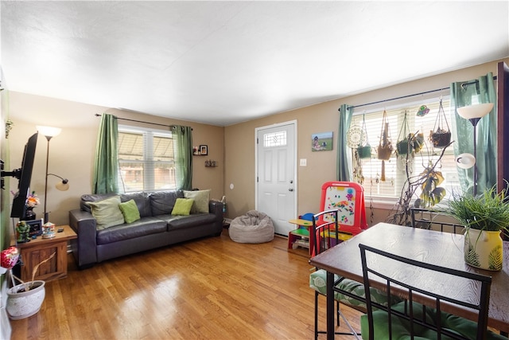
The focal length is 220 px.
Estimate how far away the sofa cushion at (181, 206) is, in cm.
391.0
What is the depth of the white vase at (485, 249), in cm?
103.6
